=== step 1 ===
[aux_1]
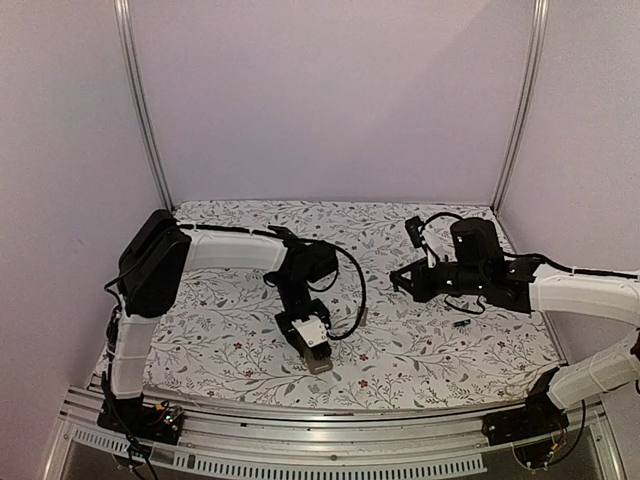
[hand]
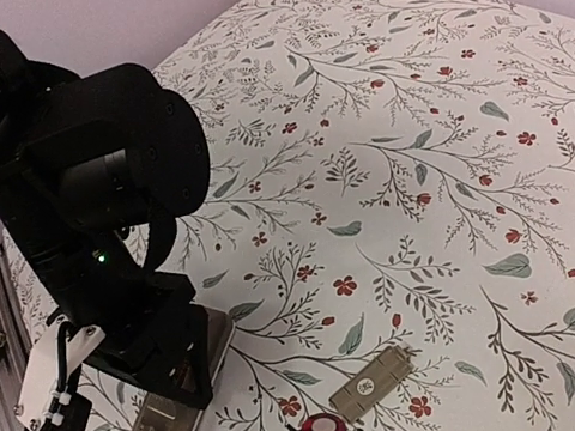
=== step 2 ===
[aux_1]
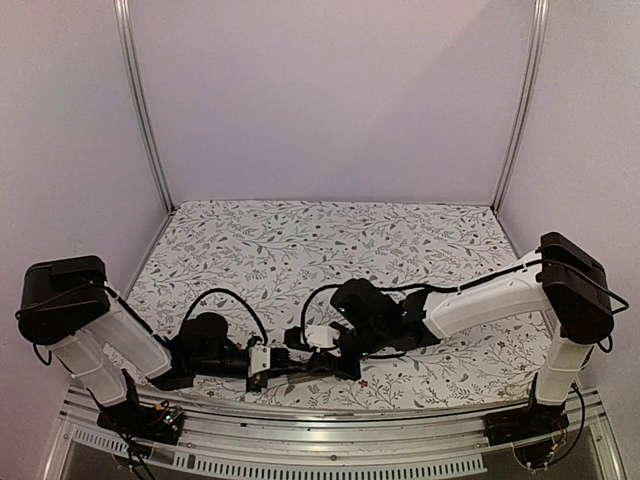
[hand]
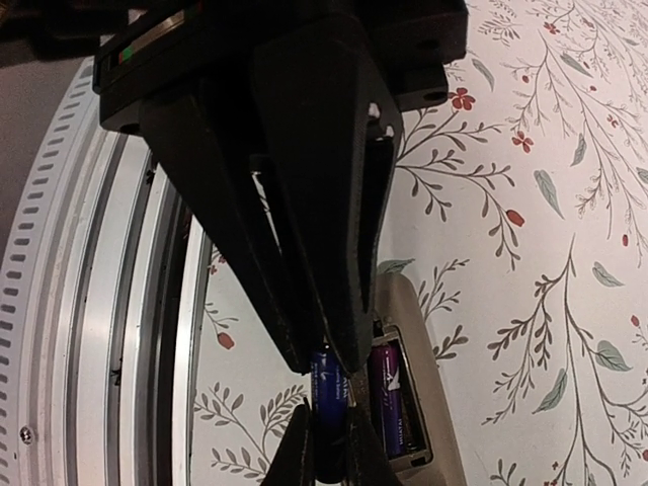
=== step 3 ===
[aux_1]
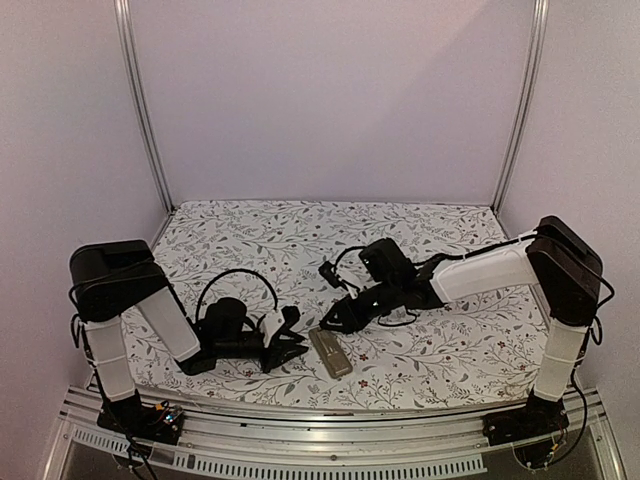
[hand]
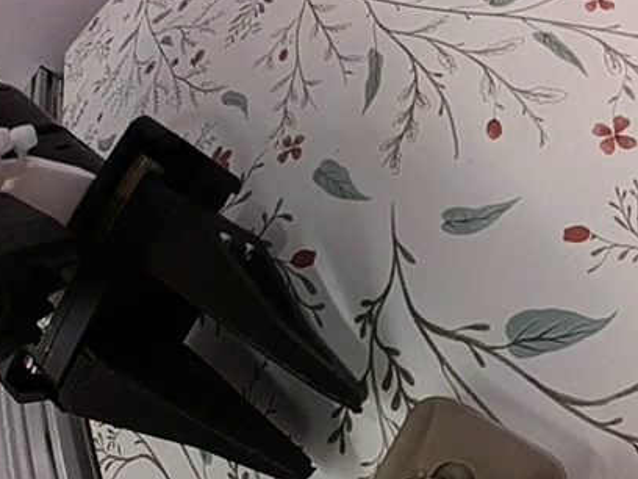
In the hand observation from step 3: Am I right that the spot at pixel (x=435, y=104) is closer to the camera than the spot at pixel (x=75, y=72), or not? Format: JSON {"estimate": true}
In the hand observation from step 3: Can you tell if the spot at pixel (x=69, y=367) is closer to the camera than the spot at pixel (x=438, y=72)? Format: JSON {"estimate": true}
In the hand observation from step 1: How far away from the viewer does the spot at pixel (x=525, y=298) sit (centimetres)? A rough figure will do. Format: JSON {"estimate_cm": 23}
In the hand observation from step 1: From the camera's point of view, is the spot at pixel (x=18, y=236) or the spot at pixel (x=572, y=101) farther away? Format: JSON {"estimate": "spot at pixel (x=572, y=101)"}
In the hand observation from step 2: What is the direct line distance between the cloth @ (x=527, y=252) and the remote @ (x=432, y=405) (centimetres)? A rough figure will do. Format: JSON {"estimate_cm": 9}
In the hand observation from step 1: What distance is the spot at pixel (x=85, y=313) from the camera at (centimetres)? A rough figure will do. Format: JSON {"estimate_cm": 21}
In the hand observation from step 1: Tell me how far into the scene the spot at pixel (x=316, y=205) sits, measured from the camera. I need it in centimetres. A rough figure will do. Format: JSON {"estimate_cm": 35}
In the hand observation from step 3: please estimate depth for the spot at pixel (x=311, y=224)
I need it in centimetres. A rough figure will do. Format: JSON {"estimate_cm": 21}
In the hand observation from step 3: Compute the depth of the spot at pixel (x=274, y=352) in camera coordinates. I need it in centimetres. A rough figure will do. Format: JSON {"estimate_cm": 15}
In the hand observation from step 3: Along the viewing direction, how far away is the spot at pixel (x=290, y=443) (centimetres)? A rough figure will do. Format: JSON {"estimate_cm": 17}
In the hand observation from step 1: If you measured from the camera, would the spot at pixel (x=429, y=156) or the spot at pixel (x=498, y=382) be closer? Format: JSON {"estimate": "spot at pixel (x=498, y=382)"}
